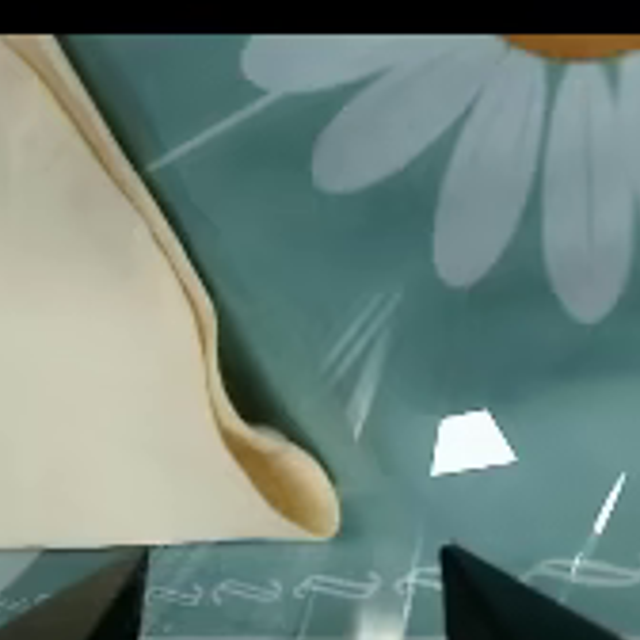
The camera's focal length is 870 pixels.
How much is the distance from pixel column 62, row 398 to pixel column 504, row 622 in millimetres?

129

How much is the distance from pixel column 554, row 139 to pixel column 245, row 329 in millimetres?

80

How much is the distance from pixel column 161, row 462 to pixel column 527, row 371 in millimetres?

104

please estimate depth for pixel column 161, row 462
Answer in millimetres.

225

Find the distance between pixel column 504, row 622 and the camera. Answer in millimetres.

152

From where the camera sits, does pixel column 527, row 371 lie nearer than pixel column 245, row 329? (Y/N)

Y

